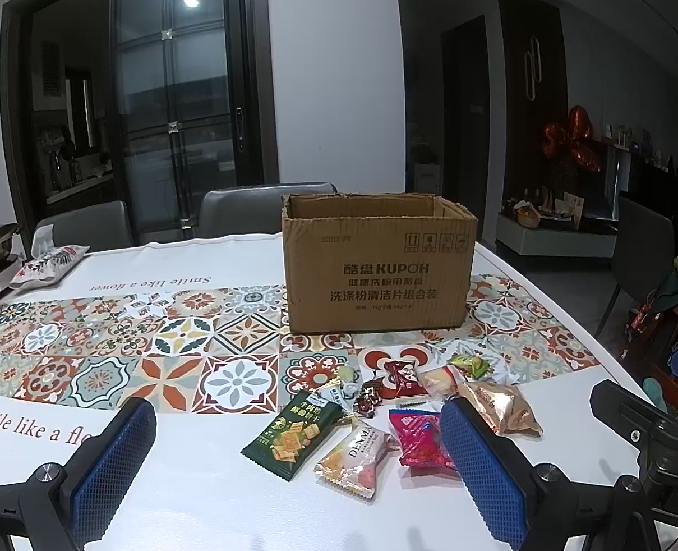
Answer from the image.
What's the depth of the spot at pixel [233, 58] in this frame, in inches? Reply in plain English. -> The spot at pixel [233, 58] lies at roughly 52.3in from the camera.
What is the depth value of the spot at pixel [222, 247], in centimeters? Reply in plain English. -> The camera is separated from the spot at pixel [222, 247] by 74.7cm.
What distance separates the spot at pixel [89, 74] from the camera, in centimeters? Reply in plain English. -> Measured from the camera, the spot at pixel [89, 74] is 264.0cm away.
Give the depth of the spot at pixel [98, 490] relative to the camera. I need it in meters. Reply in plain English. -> Along the camera's viewing axis, the spot at pixel [98, 490] is 0.054m out.
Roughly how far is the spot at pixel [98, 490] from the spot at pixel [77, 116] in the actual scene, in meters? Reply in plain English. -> distance from the spot at pixel [98, 490] to the spot at pixel [77, 116] is roughly 4.076m
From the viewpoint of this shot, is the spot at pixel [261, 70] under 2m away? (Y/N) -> Y
